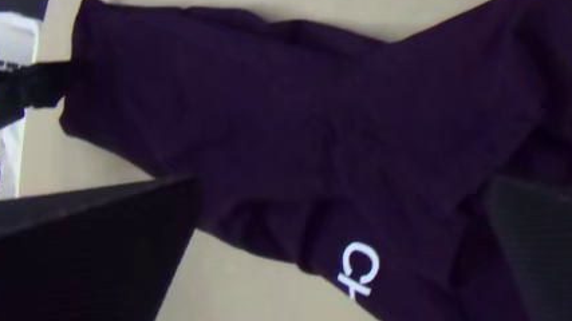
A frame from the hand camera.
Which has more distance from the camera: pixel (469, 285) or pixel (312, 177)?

The farther one is pixel (312, 177).

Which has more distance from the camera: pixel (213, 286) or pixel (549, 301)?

The farther one is pixel (213, 286).

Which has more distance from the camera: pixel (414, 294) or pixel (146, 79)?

The farther one is pixel (146, 79).

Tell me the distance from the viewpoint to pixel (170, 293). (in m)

It's roughly 0.46 m from the lens.

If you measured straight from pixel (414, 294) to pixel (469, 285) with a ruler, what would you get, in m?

My estimate is 0.04 m.

